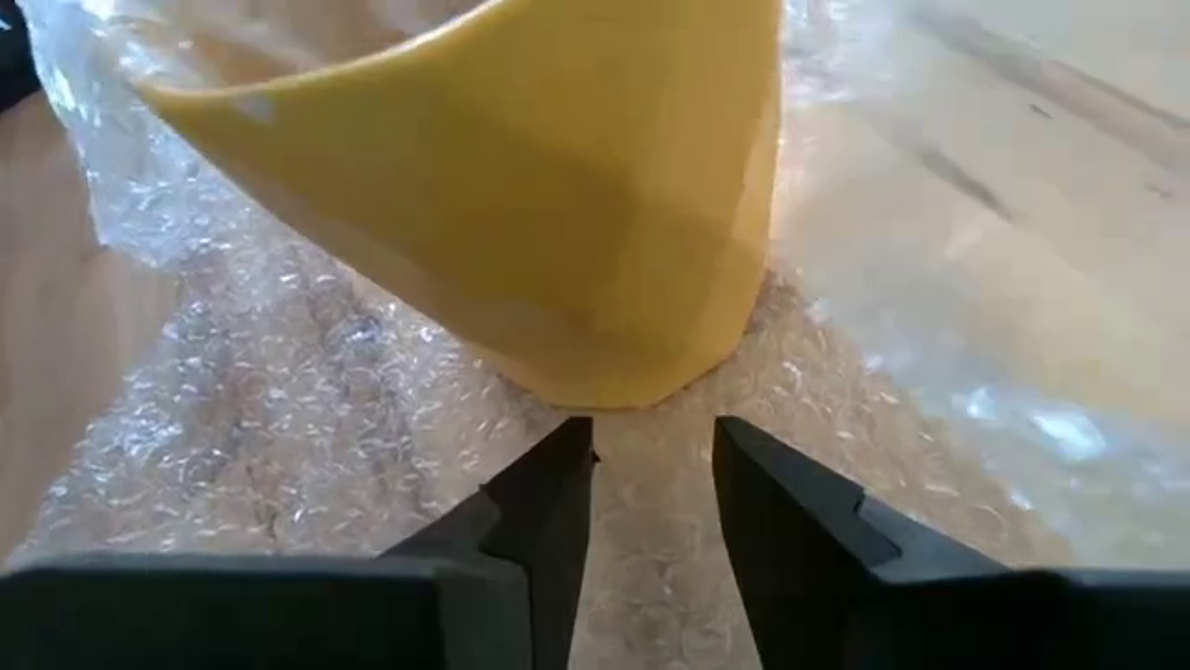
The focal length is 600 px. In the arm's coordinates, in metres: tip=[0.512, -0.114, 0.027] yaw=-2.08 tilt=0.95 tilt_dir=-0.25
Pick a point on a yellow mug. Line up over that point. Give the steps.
Yellow mug: pixel (540, 187)
Where the gripper would land: (684, 485)
Offset right in the picture ≈ 0.001 m
Offset up in the picture ≈ 0.014 m
Picture right, in the arm's axes = (cos(yaw), sin(yaw)) = (cos(-2.08), sin(-2.08)) = (-0.487, -0.873)
Picture up, in the arm's axes = (-sin(yaw), cos(yaw)) = (0.873, -0.487)
Move = offset right · picture right + offset up · picture up = 0.001 · (-0.487, -0.873) + 0.014 · (0.873, -0.487) = (0.012, -0.008) m
Goal = tip + move = (0.512, -0.114) + (0.012, -0.008) = (0.524, -0.122) m
Length of the move = √(0.012² + (-0.008)²) = 0.014 m
Already lined up (within 0.02 m)? 0.014 < 0.02, so yes
